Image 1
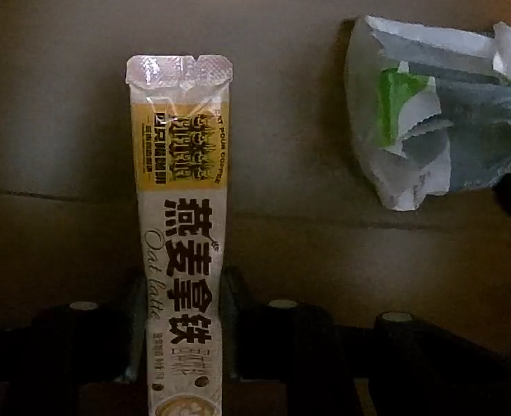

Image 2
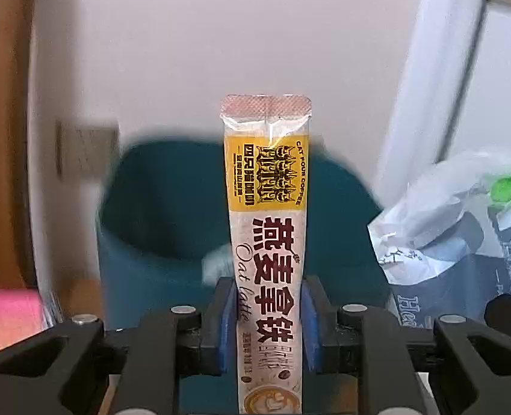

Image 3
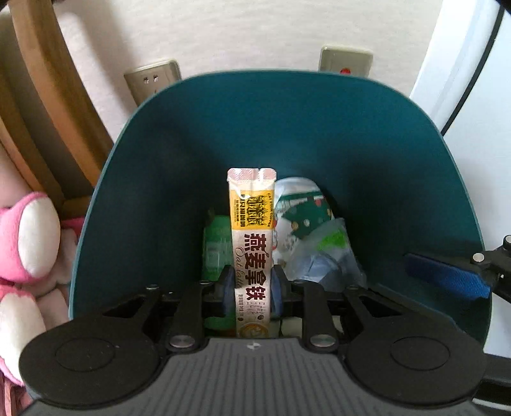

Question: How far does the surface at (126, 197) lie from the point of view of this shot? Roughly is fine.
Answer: 138 millimetres.

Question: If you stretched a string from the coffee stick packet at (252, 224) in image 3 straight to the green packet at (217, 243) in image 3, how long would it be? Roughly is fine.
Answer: 135 millimetres.

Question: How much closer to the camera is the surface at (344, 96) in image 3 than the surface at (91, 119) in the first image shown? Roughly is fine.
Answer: 35 millimetres.

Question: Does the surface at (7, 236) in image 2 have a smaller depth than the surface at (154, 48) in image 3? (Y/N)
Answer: N.

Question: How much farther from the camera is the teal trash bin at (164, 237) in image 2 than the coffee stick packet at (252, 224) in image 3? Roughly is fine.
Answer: 355 millimetres.

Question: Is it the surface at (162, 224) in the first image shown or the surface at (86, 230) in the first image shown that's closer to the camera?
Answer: The surface at (162, 224) in the first image shown.

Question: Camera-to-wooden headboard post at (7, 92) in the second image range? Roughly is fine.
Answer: 409 millimetres.

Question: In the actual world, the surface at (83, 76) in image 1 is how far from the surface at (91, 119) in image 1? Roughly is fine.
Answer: 18 millimetres.

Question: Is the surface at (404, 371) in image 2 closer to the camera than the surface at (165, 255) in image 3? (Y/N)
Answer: Y.

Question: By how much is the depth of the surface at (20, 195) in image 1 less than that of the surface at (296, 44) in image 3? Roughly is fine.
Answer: 58 millimetres.

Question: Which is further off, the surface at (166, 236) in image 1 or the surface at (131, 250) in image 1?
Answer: The surface at (131, 250) in image 1.

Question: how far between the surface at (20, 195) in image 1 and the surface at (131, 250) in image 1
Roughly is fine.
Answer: 52 millimetres.

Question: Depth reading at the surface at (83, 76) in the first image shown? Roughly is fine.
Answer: 194 millimetres.

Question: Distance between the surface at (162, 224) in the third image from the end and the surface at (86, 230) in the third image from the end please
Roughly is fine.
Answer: 104 millimetres.

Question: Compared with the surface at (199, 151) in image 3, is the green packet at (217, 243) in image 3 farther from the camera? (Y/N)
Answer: Y.

